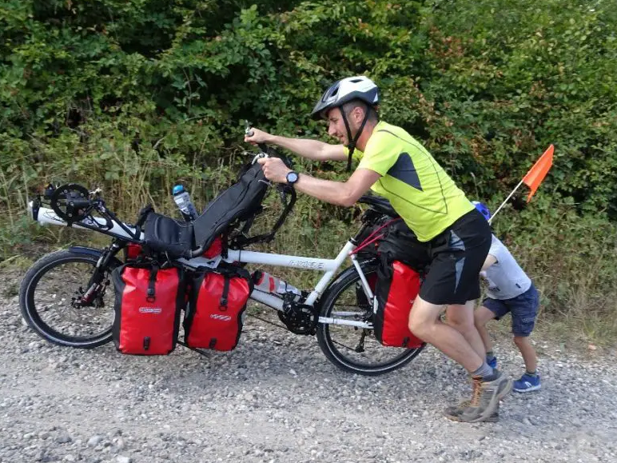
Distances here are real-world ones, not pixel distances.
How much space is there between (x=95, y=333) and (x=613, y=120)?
17.9 feet

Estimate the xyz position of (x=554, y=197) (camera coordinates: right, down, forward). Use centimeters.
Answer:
(258, -35, 654)

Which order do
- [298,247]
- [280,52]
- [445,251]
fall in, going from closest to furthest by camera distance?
[445,251], [298,247], [280,52]

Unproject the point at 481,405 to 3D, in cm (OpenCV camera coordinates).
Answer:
(107, 108, 383)

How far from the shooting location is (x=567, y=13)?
24.2ft

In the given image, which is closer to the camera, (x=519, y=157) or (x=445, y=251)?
(x=445, y=251)

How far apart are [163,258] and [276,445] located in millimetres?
1346

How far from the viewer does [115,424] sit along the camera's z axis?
3440mm

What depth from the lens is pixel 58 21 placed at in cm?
665

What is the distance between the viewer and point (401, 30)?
7.02 metres

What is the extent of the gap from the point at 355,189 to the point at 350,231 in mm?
2768

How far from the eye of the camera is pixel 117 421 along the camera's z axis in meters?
3.47

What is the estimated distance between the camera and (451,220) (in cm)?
360

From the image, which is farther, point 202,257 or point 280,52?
point 280,52

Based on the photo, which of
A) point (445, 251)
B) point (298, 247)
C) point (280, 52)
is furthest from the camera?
point (280, 52)

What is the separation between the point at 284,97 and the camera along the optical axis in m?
6.83

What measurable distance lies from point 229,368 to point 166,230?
1.01m

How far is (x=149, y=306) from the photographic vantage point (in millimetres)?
3779

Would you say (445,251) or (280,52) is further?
(280,52)

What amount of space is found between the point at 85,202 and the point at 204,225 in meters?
0.71

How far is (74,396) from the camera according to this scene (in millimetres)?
3685

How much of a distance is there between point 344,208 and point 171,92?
222cm

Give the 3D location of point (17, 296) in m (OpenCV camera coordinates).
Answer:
(-2.20, 0.49, 4.86)
